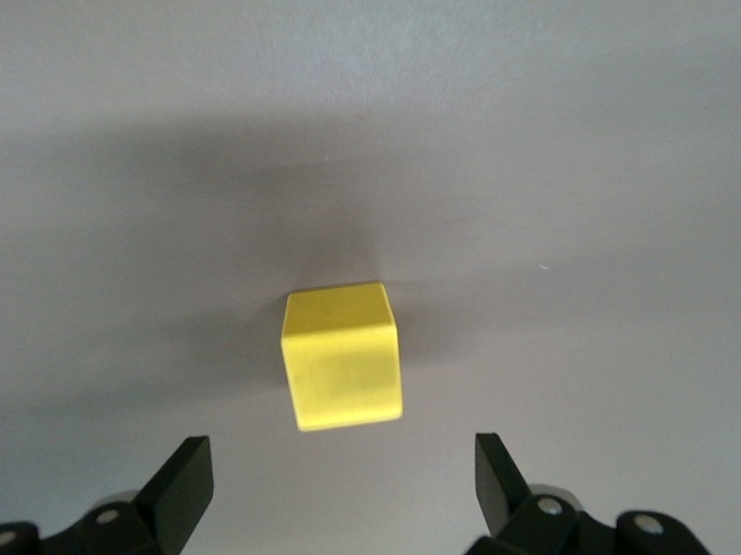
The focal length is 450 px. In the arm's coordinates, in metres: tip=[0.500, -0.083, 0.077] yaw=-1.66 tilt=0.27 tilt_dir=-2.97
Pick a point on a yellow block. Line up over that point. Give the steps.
Yellow block: pixel (342, 356)
Going straight down, the gripper lands at: (341, 389)
Offset right in the image ≈ 0.001 m
Offset up in the image ≈ 0.016 m
Image right, in the arm's axes = (cos(yaw), sin(yaw)) = (cos(-1.66), sin(-1.66)) = (-0.089, -0.996)
Image up, in the arm's axes = (-sin(yaw), cos(yaw)) = (0.996, -0.089)
Move = offset right × image right + offset up × image up = 0.001 × (-0.089, -0.996) + 0.016 × (0.996, -0.089) = (0.016, -0.002) m
Target = tip + move = (0.500, -0.083) + (0.016, -0.002) = (0.516, -0.085) m
Length of the move = √(0.016² + (-0.002)²) = 0.016 m
Lined up before the move (within 0.02 m)? 0.016 < 0.02, so yes
